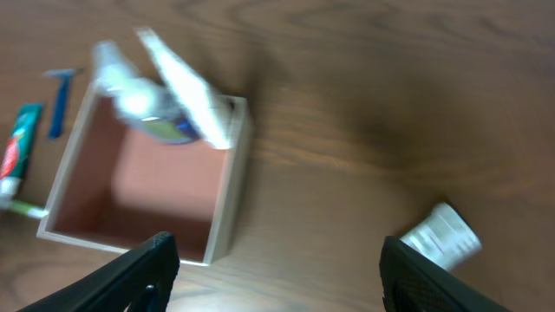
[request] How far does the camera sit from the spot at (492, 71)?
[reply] ~42.3 centimetres.
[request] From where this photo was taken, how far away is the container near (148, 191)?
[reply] ~40.0 centimetres.
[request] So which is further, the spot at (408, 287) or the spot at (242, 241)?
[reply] The spot at (242, 241).
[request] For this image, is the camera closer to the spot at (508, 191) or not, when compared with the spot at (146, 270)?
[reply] No.
